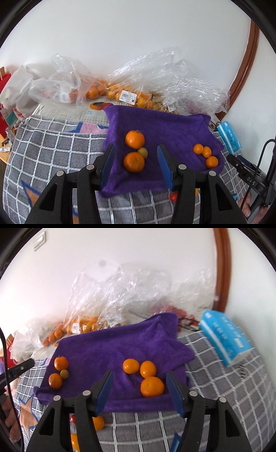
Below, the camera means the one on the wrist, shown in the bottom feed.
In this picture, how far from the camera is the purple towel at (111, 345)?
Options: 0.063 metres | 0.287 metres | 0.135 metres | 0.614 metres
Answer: 0.287 metres
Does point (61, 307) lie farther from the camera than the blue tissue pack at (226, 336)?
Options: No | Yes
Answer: Yes
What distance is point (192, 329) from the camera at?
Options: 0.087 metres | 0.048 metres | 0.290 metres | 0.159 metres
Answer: 0.290 metres
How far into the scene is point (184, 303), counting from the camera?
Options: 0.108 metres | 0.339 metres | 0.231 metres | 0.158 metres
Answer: 0.339 metres
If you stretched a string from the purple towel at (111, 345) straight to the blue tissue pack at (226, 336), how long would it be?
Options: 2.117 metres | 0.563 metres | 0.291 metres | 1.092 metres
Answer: 0.291 metres
